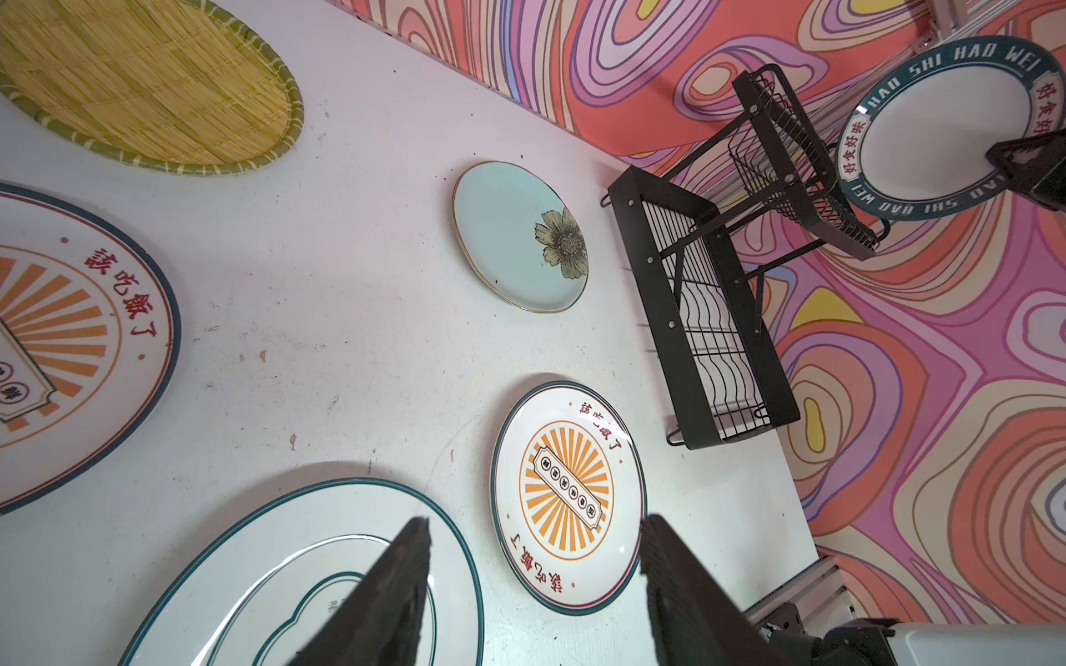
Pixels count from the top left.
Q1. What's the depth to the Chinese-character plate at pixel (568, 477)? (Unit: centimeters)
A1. about 38.9 centimeters

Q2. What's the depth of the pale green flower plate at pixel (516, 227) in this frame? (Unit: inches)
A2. about 18.9 inches

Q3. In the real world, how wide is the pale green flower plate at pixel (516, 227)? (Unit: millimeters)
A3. about 197 millimeters

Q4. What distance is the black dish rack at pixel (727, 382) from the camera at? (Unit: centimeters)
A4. about 62.0 centimeters

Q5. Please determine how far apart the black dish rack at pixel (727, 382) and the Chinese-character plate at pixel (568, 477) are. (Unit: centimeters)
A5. about 37.2 centimeters

